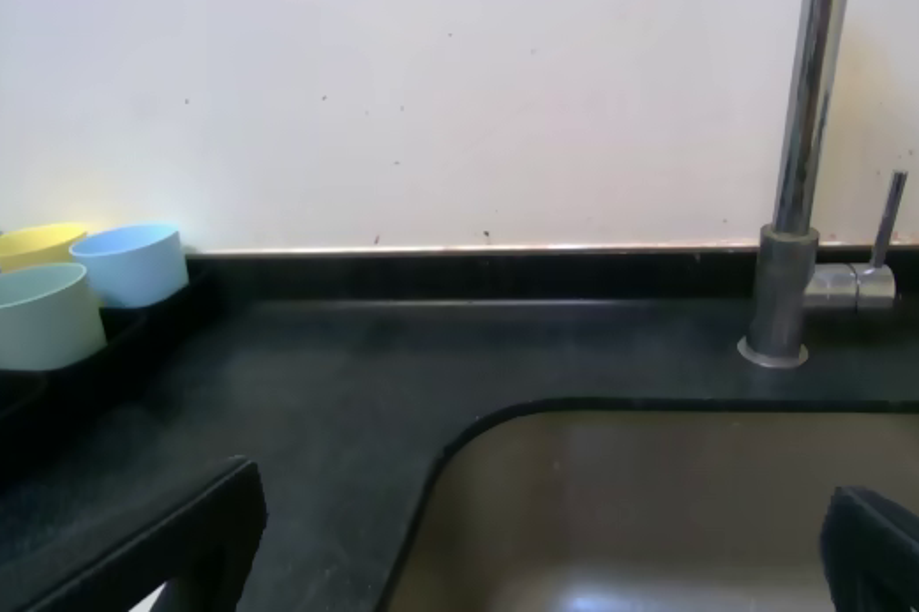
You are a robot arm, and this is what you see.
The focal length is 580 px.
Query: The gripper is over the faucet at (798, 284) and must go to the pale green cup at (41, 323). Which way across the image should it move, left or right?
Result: left
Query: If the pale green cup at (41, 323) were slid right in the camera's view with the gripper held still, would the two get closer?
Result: yes
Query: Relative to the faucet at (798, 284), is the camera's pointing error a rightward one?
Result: no
